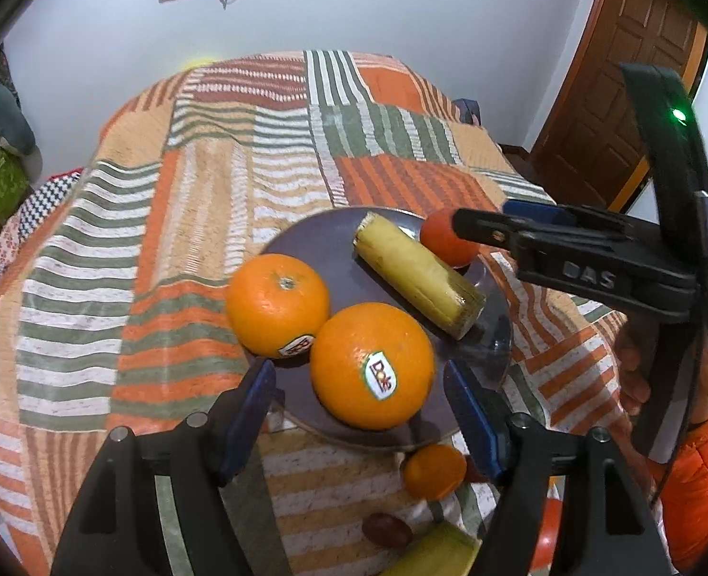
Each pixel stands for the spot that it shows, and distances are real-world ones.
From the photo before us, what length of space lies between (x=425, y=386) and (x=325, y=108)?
0.392m

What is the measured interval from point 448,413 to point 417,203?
20.4 cm

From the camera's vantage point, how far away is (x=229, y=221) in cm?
23.1

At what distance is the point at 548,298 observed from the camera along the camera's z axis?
242mm

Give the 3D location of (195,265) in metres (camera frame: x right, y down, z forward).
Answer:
(-0.121, -0.017, 0.199)

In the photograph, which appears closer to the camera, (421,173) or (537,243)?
(537,243)

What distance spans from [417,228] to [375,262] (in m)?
0.058

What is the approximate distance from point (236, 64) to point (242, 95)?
120 mm

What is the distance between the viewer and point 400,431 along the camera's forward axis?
0.493 ft

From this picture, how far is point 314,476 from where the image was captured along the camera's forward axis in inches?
5.30

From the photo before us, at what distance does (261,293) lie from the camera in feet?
0.486

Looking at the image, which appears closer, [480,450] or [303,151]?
[480,450]

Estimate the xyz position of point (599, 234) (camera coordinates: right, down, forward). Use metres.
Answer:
(0.106, -0.023, 0.092)

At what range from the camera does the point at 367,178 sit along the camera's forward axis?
305 millimetres

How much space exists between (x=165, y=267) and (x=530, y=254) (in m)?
0.235

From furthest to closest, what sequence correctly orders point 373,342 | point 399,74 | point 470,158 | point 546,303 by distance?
point 399,74
point 470,158
point 546,303
point 373,342

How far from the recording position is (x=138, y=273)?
201 mm

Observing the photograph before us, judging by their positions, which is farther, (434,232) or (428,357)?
(434,232)

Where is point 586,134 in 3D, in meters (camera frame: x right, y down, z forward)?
(1.484, -0.982, 1.231)

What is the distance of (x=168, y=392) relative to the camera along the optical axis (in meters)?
0.150

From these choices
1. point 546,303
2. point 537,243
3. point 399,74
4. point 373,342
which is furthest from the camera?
point 399,74

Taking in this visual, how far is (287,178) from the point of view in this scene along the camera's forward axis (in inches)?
11.11

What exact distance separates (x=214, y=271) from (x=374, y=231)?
124 millimetres
